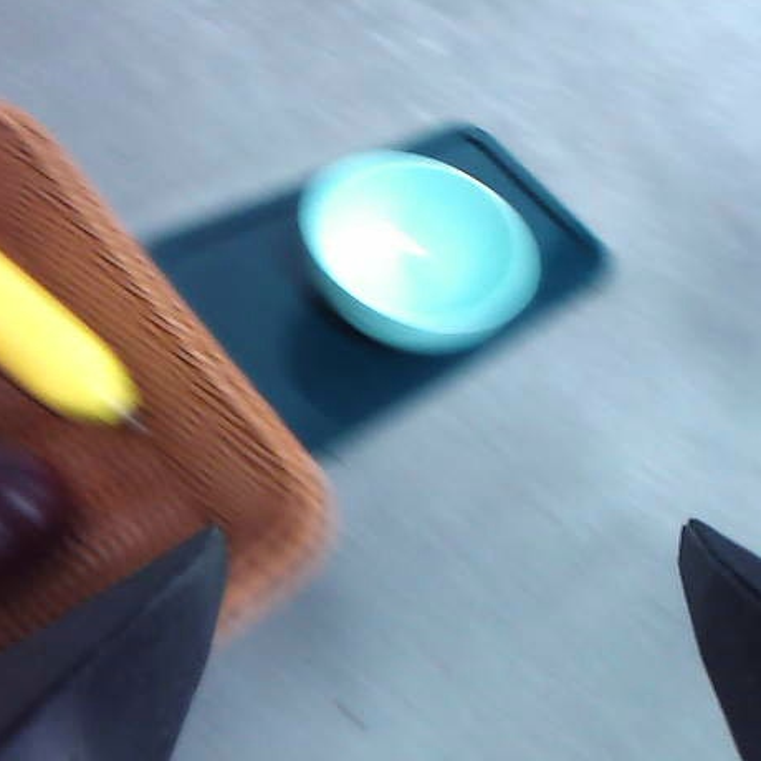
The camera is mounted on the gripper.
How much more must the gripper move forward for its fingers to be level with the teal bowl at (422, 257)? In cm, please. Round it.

35

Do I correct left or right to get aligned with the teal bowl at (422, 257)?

left

